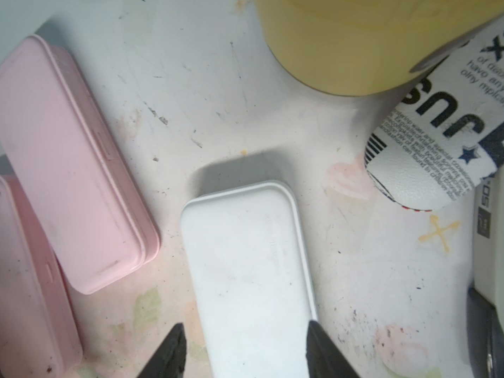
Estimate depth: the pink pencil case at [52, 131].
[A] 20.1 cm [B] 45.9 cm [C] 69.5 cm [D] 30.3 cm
A
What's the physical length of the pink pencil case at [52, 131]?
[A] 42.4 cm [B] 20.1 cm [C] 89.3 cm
B
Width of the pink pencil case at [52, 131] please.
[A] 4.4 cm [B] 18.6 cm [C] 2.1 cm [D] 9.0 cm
D
